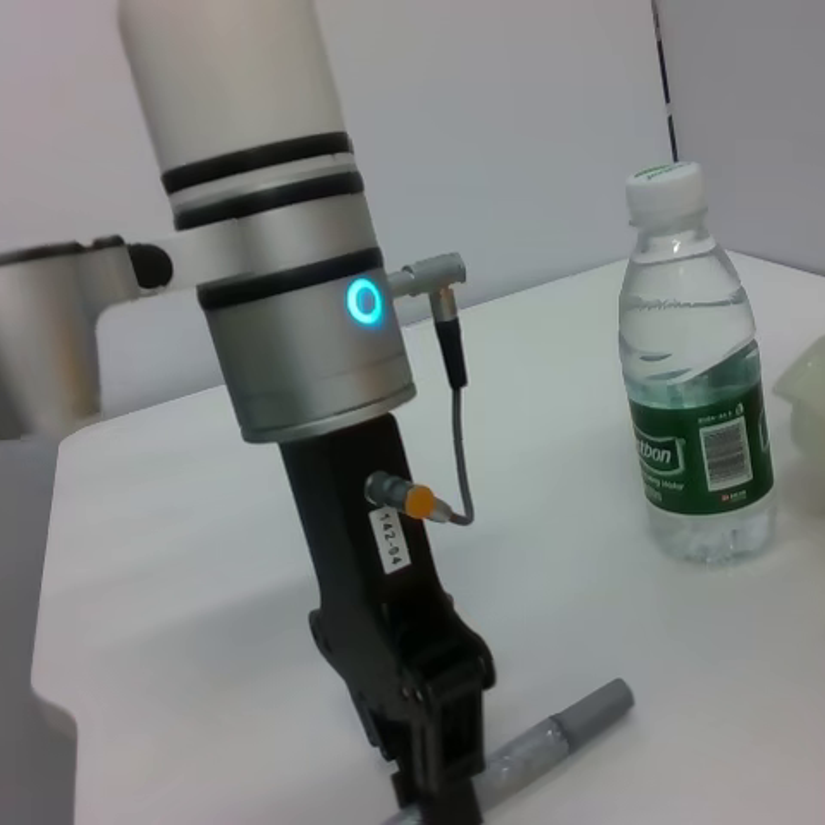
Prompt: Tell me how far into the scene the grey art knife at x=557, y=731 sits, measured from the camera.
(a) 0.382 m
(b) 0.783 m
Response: a

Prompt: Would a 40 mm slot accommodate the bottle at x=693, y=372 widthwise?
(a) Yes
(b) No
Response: b

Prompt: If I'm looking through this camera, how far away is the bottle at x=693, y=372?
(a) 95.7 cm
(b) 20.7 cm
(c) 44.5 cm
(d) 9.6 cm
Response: c

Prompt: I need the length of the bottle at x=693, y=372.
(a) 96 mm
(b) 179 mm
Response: b

